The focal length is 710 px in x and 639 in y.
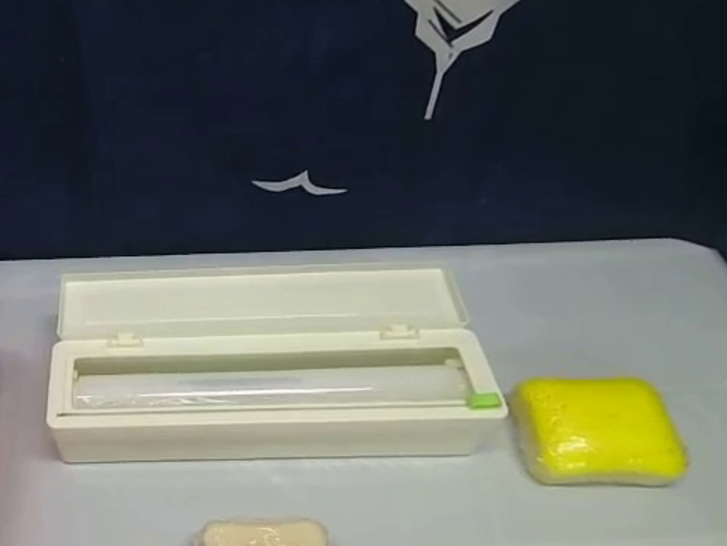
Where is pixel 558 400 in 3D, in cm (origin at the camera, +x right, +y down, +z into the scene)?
(14.4, 11.1, 62.6)

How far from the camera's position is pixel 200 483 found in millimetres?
567

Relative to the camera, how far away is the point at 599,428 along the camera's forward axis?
61.4cm

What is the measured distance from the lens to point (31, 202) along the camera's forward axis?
0.627 metres

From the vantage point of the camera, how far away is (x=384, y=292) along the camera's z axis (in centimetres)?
64.4

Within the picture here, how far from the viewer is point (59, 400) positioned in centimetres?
51.1

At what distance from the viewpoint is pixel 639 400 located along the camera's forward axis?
63.3 centimetres

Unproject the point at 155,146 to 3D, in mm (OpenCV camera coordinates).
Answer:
(-175, -126, 617)

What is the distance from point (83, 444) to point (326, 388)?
0.201 m

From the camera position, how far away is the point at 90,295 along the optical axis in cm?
57.3

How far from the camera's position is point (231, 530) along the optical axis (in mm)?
493

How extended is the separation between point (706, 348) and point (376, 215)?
0.307m

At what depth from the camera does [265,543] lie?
19.40 inches

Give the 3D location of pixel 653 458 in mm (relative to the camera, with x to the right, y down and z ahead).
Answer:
(204, 155, 619)
